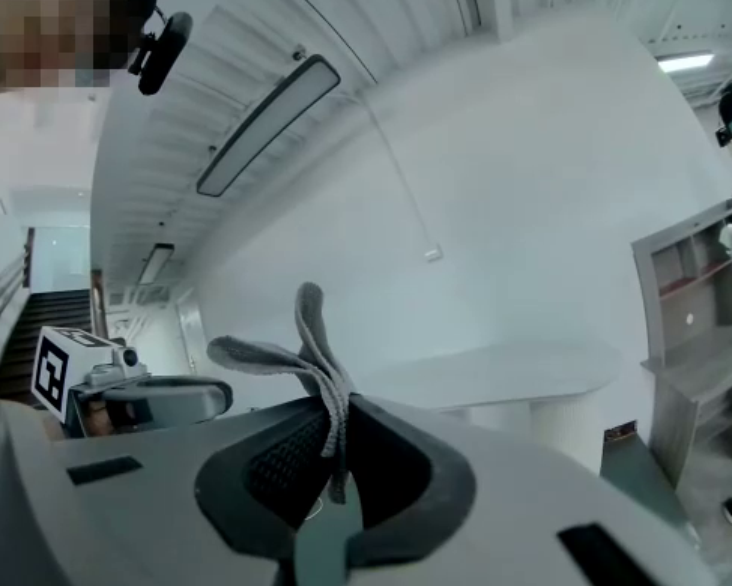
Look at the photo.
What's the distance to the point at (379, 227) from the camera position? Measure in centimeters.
137.9 centimeters, roughly.

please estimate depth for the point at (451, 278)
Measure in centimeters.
Approximately 122.3 centimeters.

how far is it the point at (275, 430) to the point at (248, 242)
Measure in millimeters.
Just about 2256 millimeters.

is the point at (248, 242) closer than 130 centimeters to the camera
no

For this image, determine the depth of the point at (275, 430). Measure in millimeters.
Roughly 70 millimeters.

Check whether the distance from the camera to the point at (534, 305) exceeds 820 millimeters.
yes

